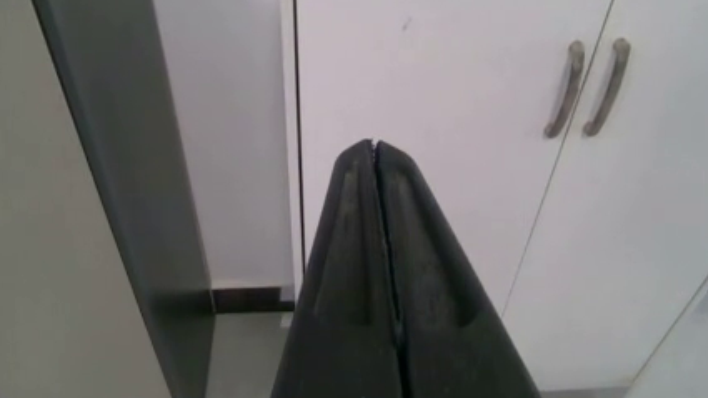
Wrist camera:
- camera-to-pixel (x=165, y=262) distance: 681 mm
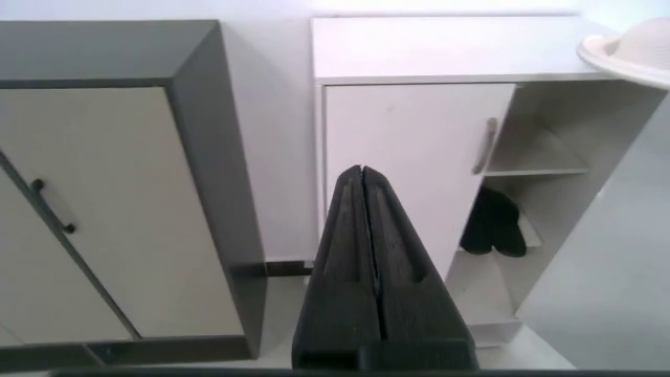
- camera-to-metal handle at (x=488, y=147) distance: 466 mm
